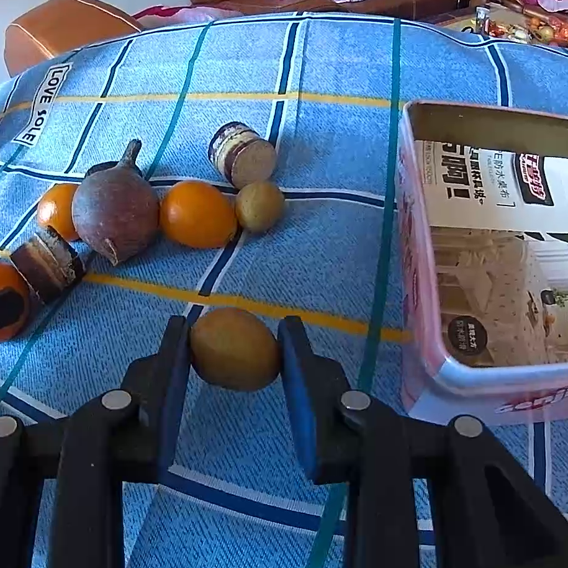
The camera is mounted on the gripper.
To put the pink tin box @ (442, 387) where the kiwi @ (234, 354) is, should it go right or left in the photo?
left
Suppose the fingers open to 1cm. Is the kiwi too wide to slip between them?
Yep
